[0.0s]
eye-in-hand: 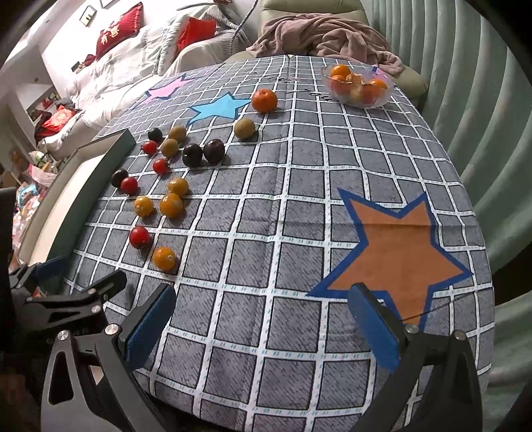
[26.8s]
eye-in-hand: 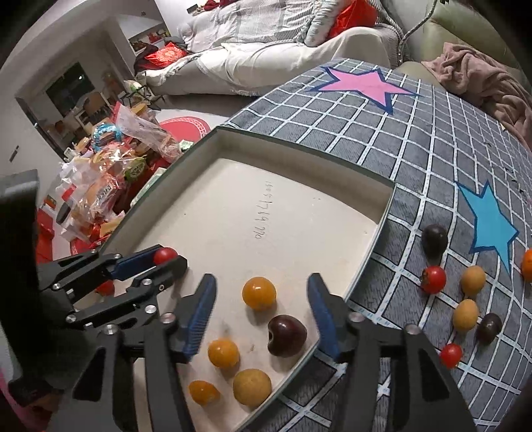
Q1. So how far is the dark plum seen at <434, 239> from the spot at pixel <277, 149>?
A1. About 168 mm, straight-line.

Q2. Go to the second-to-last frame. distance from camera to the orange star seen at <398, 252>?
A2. 140 mm from the camera.

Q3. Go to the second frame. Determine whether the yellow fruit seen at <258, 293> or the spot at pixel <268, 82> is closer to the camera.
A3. The yellow fruit seen at <258, 293>.

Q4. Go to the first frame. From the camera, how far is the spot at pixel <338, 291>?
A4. 134 mm or so.

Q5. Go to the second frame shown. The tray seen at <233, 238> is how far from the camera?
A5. About 180 mm from the camera.

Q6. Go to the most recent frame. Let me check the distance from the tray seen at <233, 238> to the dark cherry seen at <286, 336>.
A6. Best guess: 98 mm.

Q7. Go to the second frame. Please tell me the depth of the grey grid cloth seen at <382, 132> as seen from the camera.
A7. Estimated at 210 mm.

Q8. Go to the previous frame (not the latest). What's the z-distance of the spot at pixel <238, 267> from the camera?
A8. About 156 mm.

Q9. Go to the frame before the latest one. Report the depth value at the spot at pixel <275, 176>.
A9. The depth is 198 mm.

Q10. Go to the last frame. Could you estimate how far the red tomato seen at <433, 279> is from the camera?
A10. Around 107 mm.

